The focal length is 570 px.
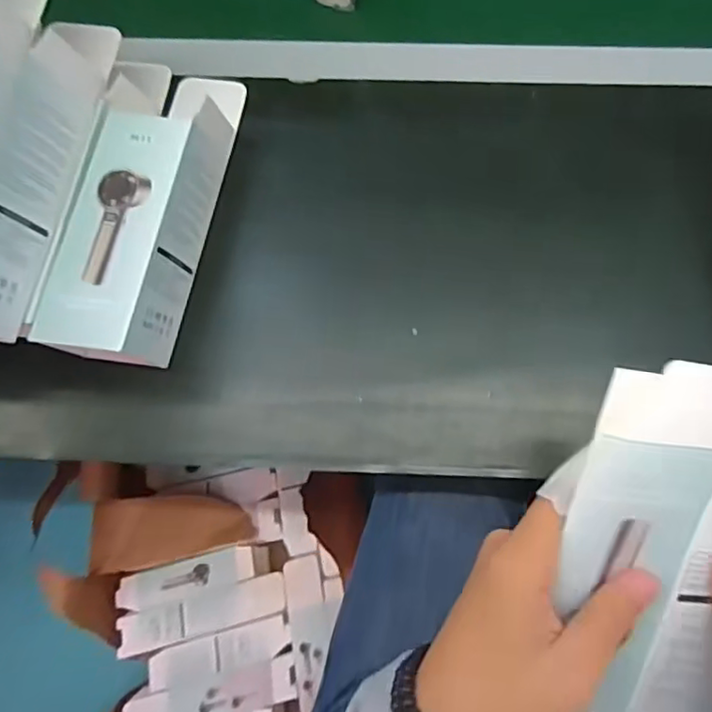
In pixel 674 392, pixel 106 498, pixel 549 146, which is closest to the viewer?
pixel 674 392

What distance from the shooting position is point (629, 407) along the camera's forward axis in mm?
205

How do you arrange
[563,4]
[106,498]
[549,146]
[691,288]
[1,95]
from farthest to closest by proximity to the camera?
[106,498]
[563,4]
[549,146]
[691,288]
[1,95]

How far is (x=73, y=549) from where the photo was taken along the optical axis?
1.090 m

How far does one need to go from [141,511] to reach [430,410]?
82.5 centimetres

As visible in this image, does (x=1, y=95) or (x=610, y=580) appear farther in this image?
(x=1, y=95)

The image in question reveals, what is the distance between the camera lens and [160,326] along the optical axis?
412mm

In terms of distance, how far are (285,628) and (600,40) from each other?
38.60 inches

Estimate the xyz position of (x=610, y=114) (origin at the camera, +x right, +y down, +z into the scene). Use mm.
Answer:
(202, -191, 403)

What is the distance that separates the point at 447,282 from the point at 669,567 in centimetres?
27.3

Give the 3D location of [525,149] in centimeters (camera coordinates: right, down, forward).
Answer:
(14.0, -16.9, 43.2)

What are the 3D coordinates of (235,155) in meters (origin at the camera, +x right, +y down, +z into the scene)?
(-0.090, -0.161, 0.461)

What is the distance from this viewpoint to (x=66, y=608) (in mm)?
1067

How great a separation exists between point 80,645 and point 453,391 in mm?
1544

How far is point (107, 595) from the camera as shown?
109.8 cm

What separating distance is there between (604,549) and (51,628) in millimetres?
1556

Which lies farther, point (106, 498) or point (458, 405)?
point (106, 498)

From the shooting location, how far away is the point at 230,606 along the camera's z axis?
107.2 centimetres

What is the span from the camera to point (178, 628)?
1.071 m

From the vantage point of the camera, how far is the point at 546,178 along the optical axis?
0.433m

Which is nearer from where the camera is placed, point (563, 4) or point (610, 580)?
point (610, 580)

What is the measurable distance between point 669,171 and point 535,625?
1.102ft

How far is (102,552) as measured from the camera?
107.0cm
